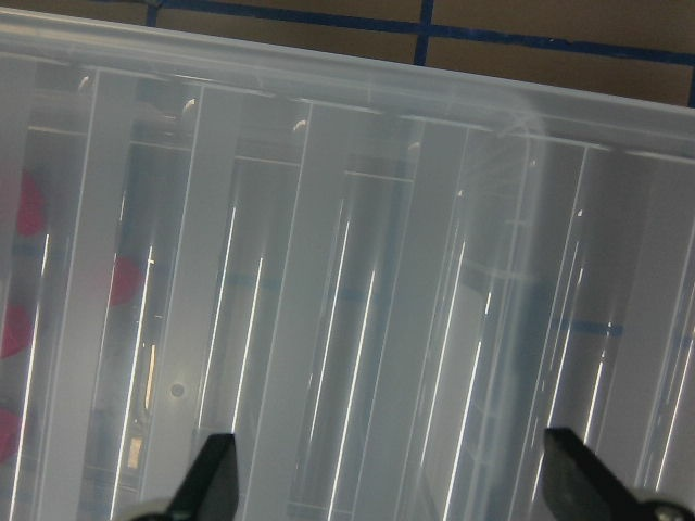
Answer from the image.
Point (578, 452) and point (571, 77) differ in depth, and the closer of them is point (578, 452).
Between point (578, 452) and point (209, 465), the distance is 95 mm.
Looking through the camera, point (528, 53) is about 434 mm away.
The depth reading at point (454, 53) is 438 mm.
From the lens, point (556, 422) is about 446 mm away.
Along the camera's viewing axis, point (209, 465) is 127 mm out.
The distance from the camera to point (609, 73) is 431 mm.
